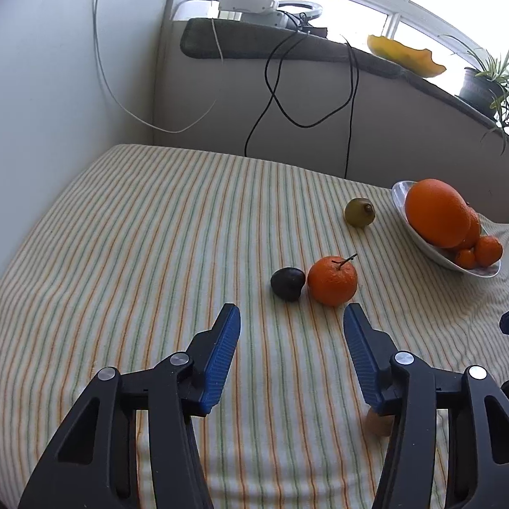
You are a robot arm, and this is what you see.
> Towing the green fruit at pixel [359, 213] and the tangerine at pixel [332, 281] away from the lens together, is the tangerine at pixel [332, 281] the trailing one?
yes
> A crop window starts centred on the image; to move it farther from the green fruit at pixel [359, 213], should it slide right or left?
left
